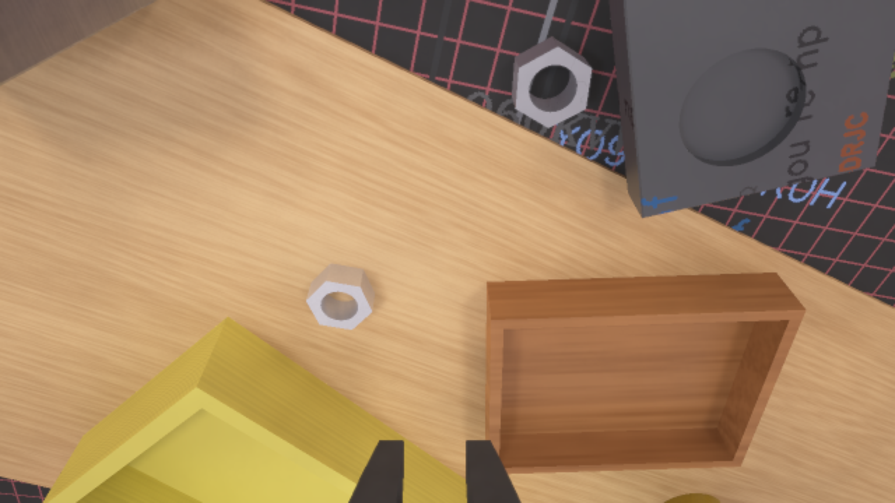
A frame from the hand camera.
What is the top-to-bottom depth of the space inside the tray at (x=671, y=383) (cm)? 1.6
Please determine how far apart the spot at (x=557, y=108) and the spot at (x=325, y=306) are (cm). 10.0
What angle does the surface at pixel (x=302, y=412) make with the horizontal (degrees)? 90
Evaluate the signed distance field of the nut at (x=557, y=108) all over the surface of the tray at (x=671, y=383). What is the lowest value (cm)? 5.9
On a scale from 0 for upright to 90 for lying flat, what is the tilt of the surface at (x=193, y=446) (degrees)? 90
